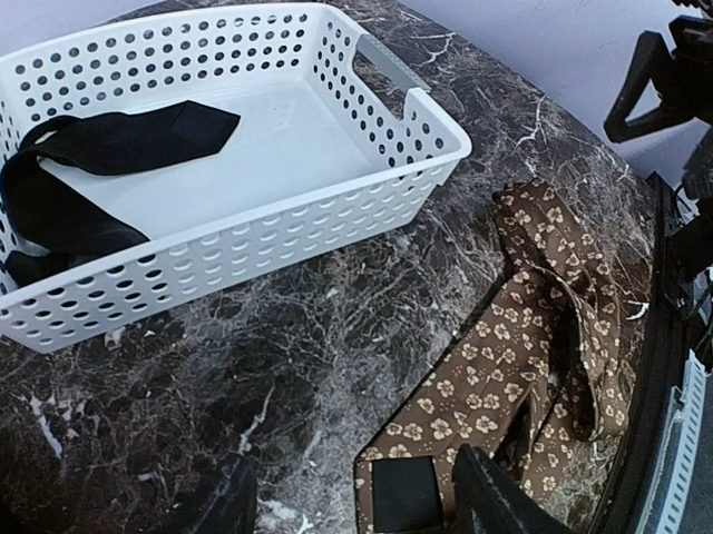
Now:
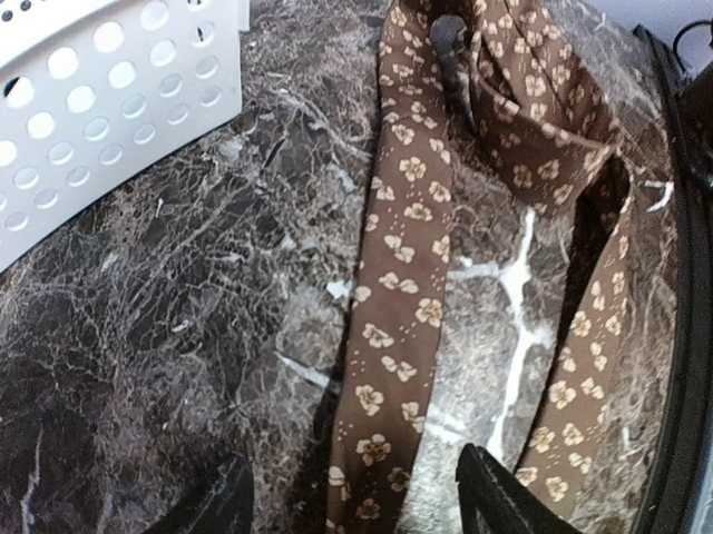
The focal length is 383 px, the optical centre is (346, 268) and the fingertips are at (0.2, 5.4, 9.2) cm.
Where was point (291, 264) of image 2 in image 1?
[436, 317]
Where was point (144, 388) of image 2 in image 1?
[353, 370]
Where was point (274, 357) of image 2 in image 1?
[425, 364]
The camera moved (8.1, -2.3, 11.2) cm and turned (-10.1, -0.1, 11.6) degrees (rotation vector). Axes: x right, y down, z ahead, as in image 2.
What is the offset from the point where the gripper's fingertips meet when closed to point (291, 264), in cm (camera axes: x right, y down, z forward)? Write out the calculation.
Same point in image 1: (436, 317)
Lens distortion: small
Corrected for the turn = (436, 317) rotated by (10.1, 0.1, -11.6) degrees = (438, 231)
Shift in x = 438 - 291 = 147 px
Pixels from centre = 438 - 346 = 92 px
Depth = (focal length · move right - pixels from centre · move ahead) / shift = (383 · 8.1 - 92 · 11.2) / 147 = (3102.3 - 1030.4) / 147 = 2071.9 / 147 = 14.1 cm
Right of the camera = (x - centre x) · depth / focal length = (291 - 346) · 14.1 / 383 = -2.0 cm
Down from the camera = (y - centre y) · depth / focal length = (264 - 268) · 14.1 / 383 = -0.1 cm
Offset = (right, down, depth) - fingertips = (-2.0, -0.1, 14.1) - (0.2, 5.4, 9.2) = (-2.2, -5.5, 4.9) cm
If I closed now, would that point be between the fingertips? no
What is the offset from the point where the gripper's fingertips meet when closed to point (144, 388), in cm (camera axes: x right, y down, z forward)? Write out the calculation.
Same point in image 1: (353, 370)
Lens distortion: too large to triangulate
Estimated depth ≈ 11.3 cm
Right of the camera ≈ -6.9 cm
Down from the camera ≈ 4.1 cm
Offset = (right, down, depth) - fingertips = (-6.9, 4.1, 11.3) - (0.2, 5.4, 9.2) = (-7.1, -1.3, 2.1) cm
If I closed now, would that point be between the fingertips? no
